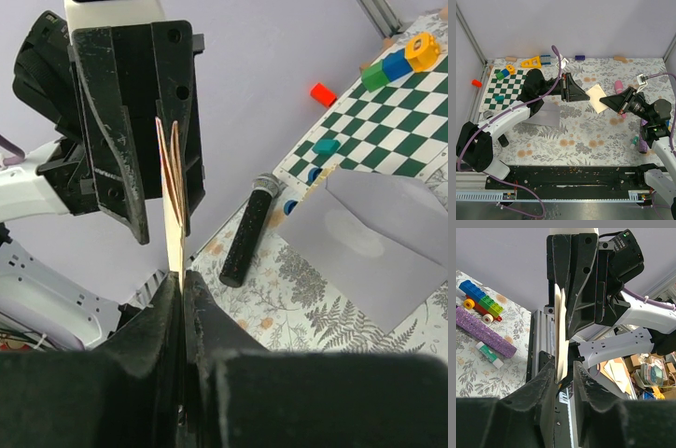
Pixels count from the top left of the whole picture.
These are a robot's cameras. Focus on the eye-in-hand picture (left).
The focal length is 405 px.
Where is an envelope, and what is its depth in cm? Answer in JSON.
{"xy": [383, 238], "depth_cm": 48.2}
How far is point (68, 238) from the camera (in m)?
0.869
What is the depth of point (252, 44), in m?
0.807
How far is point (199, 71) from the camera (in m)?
0.803
